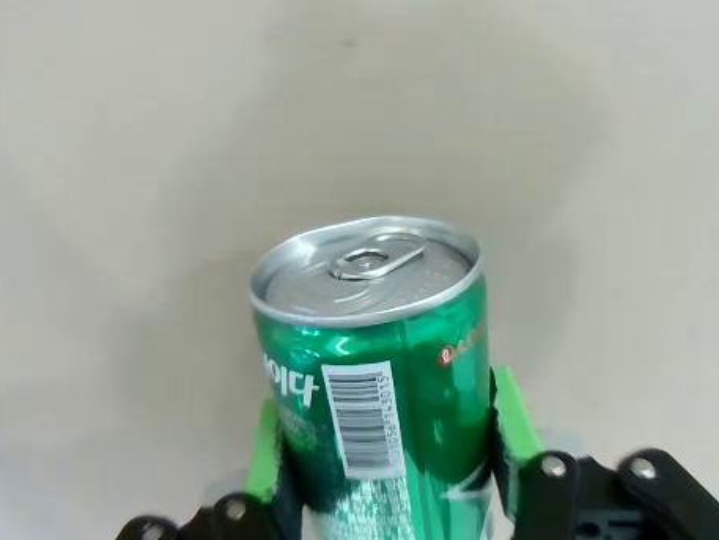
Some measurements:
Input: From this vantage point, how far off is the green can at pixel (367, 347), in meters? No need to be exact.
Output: approximately 0.11 meters
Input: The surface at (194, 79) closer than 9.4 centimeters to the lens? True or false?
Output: false
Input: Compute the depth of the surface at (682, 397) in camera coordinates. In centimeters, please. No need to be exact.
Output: approximately 22 centimeters
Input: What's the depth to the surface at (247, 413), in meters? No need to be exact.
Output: approximately 0.20 meters
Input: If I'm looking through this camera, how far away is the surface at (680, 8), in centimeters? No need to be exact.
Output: approximately 15 centimeters
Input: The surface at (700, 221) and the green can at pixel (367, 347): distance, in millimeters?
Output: approximately 151 millimeters
